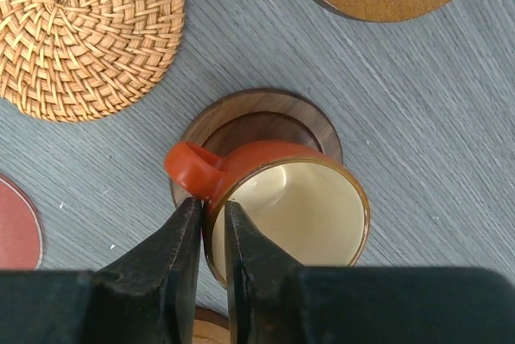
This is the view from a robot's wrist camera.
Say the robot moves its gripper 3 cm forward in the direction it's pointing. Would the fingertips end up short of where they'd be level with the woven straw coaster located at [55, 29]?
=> Yep.
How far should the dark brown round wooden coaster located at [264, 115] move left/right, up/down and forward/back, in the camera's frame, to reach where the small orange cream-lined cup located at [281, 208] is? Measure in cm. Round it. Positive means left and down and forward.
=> (-1, +4, -1)
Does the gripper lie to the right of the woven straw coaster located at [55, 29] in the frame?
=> Yep.
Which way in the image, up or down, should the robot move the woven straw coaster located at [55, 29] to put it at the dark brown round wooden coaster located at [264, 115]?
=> down
